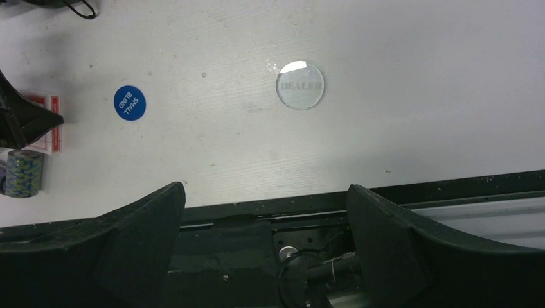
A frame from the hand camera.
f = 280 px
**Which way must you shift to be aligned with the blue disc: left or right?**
left

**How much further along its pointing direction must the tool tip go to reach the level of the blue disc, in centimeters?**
22

